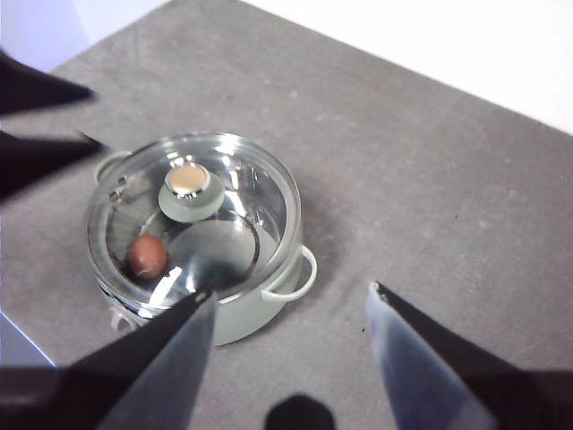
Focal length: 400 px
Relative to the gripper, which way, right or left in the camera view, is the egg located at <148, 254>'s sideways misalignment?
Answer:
left
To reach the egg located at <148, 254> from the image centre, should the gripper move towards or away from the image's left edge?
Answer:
towards
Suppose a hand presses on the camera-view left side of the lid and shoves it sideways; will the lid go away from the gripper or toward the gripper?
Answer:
toward the gripper
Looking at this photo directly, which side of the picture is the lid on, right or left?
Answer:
left
